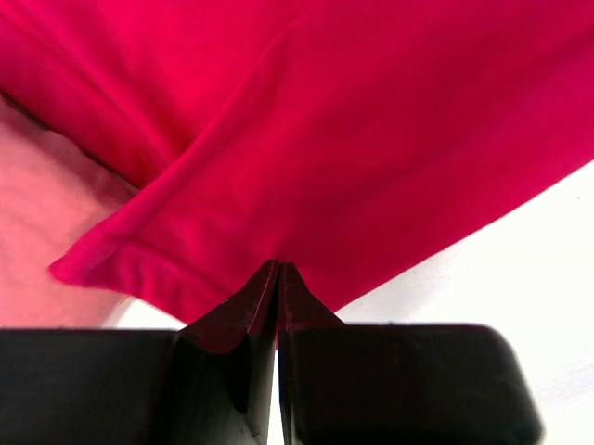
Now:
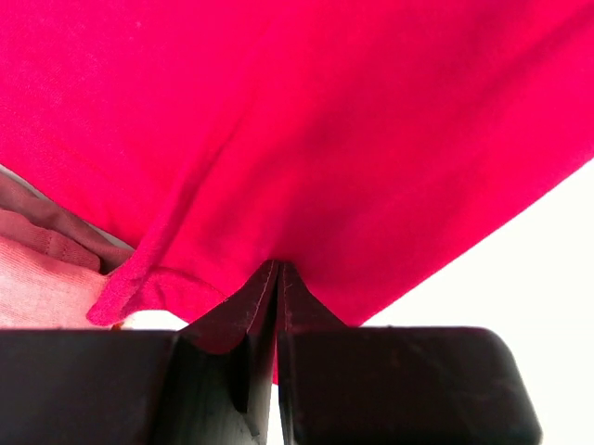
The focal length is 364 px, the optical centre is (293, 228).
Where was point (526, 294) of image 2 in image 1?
[542, 308]
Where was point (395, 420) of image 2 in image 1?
on the gripper
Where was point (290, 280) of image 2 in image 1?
on the gripper
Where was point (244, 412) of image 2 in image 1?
on the gripper
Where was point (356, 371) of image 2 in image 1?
on the gripper
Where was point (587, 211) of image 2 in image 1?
out of view
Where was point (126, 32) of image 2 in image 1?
out of view
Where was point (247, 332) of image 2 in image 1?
on the gripper
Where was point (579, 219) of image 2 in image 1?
out of view
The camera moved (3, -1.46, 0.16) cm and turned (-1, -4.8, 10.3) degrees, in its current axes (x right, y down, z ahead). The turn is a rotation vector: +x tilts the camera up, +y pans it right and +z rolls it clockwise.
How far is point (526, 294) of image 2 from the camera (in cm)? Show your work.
Same point in image 1: (542, 308)
Lens distortion: small
Without the rotation = (542, 308) rotated by (1, 4.8, -10.3) degrees = (599, 255)
Parallax in x = 599 - 526 = 73 px
Pixels from centre = 599 - 293 = 306 px
Depth = (focal length × move right - pixels from centre × move ahead) / parallax = (364 × 3 - 306 × 0.16) / 73 = (1092 - 48.96) / 73 = 1043.04 / 73 = 14.3 cm
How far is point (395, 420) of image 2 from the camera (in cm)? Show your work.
Same point in image 1: it moves with the camera, so can't triangulate
Estimated depth ≈ 3.0 cm
